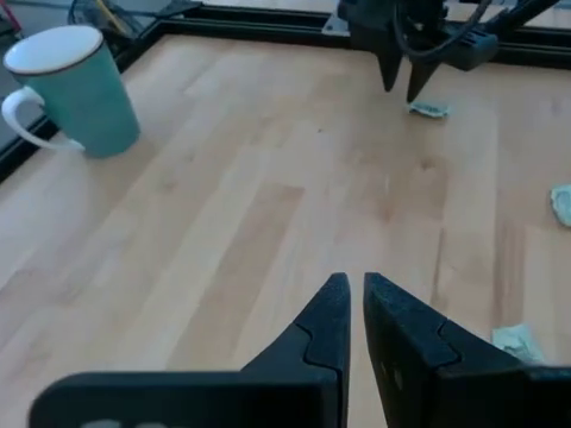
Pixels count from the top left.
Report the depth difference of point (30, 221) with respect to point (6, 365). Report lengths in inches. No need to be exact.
4 in
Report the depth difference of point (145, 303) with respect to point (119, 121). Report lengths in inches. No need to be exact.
-5 in
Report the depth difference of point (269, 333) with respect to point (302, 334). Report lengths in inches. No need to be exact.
9 in
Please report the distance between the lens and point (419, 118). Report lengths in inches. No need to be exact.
17 in
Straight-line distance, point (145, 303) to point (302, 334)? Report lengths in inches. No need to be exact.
12 in
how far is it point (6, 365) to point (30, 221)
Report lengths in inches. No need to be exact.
6 in
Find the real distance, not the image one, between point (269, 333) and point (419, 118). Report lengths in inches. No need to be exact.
12 in
